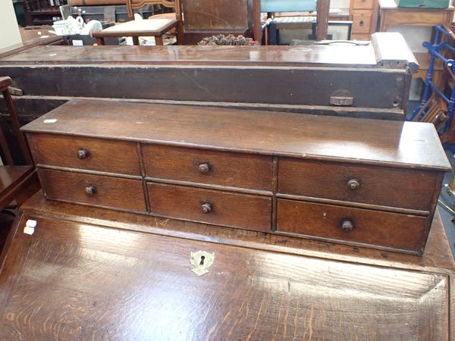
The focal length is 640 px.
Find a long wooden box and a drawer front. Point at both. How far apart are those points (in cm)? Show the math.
Long wooden box: pixel (247, 170), depth ≈ 123.6 cm
Drawer front: pixel (366, 181), depth ≈ 117.3 cm
Offset across the image ≈ 21.6 cm
Depth offset = 123.6 − 117.3 = 6.3 cm
Distance = √(offset across the image² + depth offset²) = √(21.6² + 6.3²) = 22.5 cm
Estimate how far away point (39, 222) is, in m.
1.419
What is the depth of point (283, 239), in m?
1.283
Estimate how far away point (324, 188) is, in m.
1.204
